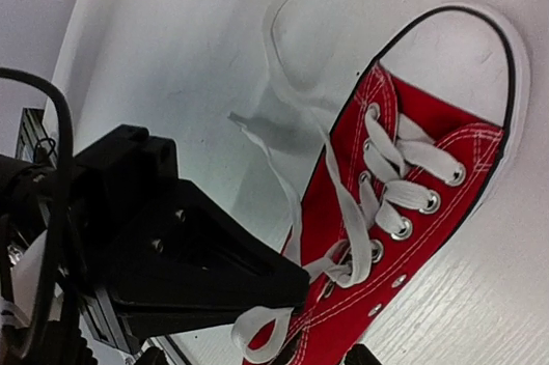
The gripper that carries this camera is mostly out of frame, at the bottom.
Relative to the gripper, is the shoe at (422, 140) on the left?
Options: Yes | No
No
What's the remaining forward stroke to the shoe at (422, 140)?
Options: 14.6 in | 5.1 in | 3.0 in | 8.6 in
3.0 in
